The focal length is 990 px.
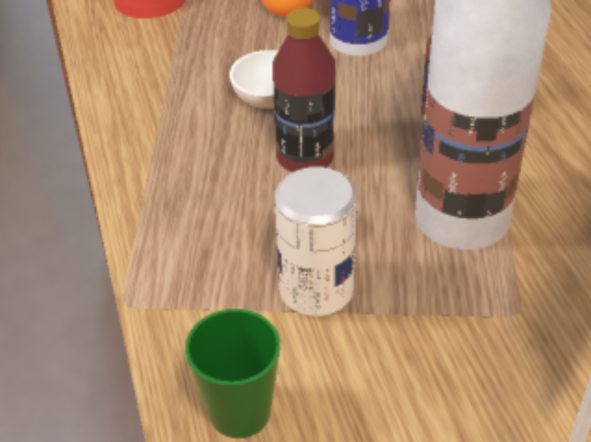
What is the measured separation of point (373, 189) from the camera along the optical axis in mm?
977

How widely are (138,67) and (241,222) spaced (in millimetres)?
286

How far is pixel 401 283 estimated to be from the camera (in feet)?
2.92

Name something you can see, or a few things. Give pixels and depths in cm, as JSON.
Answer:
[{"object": "cup", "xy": [234, 357], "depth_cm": 78.8}]

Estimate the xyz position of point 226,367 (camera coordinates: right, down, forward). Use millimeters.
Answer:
(-55, 118, 792)

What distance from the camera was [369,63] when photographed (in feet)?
3.68

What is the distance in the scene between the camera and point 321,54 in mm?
914

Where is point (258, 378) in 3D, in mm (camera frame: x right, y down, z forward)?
(-27, 114, 713)

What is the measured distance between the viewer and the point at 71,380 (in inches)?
68.44

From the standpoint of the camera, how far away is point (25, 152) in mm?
2180

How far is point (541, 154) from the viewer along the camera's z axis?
39.71 inches

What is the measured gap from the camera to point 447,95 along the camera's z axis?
810 mm
